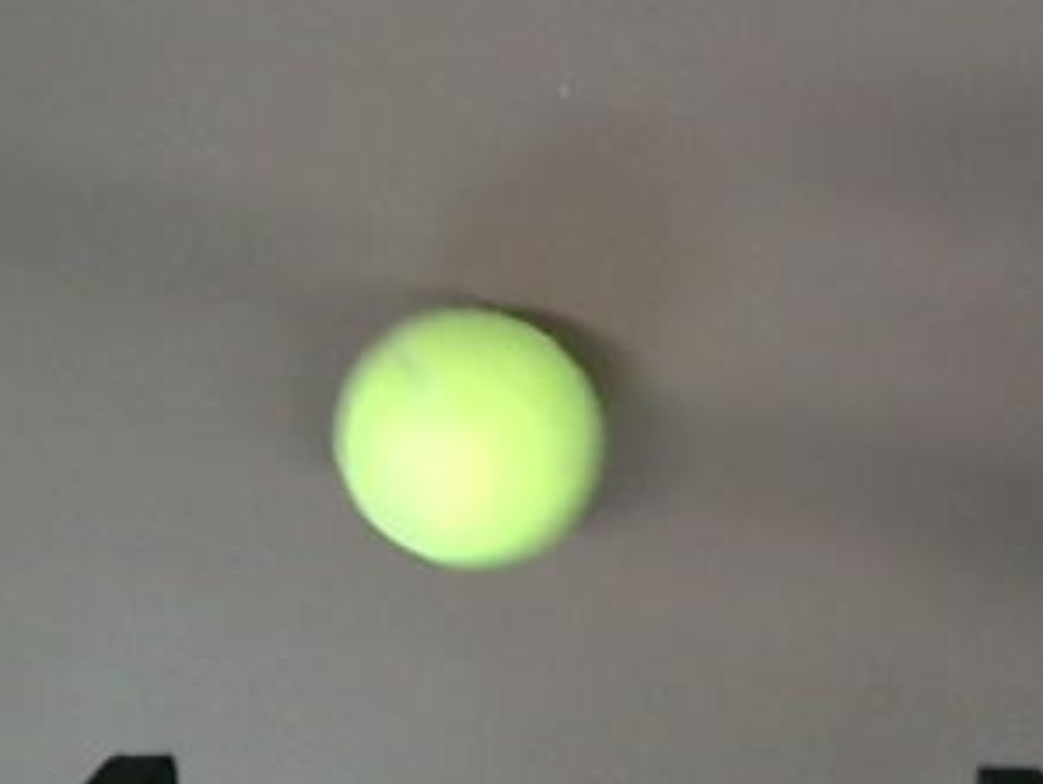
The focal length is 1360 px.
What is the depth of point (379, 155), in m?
0.358
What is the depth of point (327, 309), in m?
0.378
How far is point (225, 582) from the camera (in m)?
0.418
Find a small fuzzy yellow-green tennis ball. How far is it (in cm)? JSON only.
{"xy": [470, 425], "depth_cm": 32.5}
